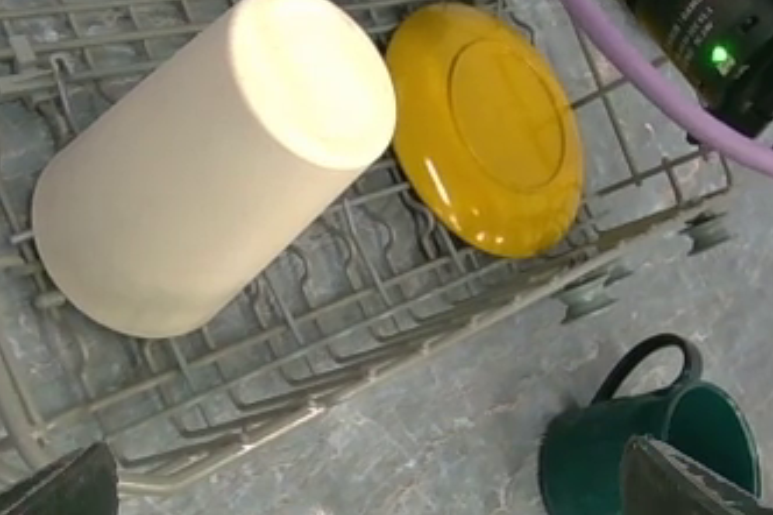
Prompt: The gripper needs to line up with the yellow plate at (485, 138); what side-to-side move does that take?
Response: right: 60 millimetres

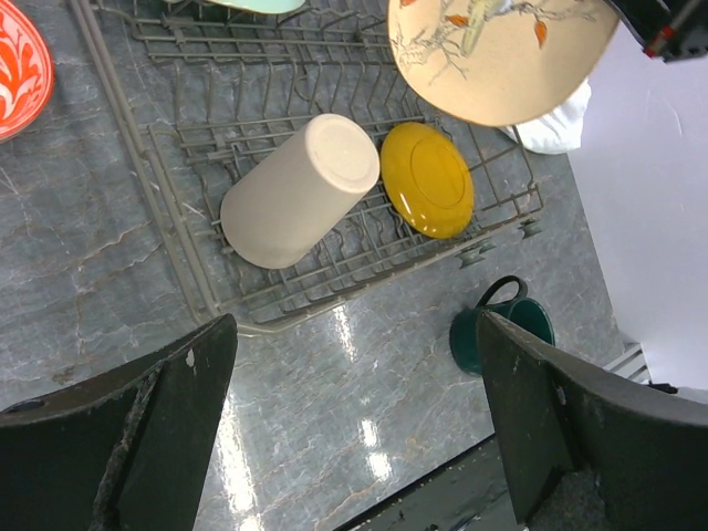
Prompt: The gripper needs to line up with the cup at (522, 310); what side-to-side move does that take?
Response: right: 189 millimetres

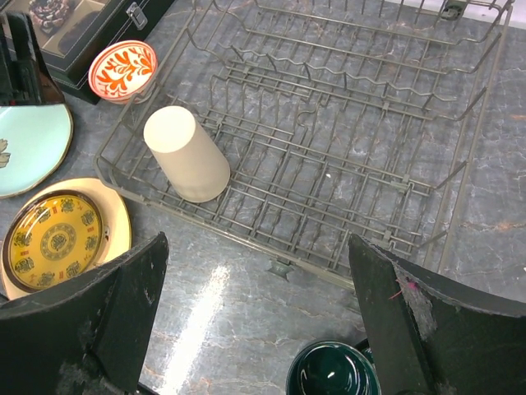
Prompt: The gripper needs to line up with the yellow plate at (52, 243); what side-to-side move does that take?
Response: left: 304 millimetres

